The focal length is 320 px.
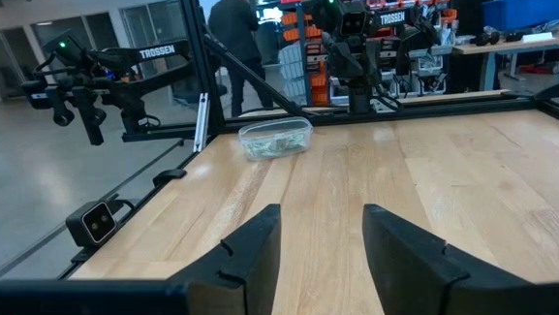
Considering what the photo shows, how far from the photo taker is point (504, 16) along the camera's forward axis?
78.58 inches

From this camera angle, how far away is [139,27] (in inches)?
190.57

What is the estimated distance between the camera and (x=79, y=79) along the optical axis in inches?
30.25

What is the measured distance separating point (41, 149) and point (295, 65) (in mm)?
3497

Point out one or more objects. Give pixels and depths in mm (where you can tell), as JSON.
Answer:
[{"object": "packets", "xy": [276, 140], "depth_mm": 620}, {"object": "person", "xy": [236, 25]}]

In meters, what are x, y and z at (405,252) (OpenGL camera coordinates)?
(0.030, -0.022, -0.072)

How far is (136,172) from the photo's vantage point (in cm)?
281.4

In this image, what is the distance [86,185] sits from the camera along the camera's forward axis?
281.5cm

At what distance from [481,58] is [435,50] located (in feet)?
1.596

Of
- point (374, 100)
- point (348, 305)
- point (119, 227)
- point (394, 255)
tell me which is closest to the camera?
point (394, 255)

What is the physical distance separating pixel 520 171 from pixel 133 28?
546.3 cm

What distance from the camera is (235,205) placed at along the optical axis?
0.464 metres

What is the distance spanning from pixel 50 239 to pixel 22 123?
4.404 meters

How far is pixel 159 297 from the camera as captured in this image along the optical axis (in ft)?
0.114

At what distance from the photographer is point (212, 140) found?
770 millimetres

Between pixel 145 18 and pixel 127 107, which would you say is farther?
pixel 145 18

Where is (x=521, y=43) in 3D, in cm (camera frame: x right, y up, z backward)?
(149.6, 70.6, -187.9)

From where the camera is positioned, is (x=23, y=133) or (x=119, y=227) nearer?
(x=119, y=227)
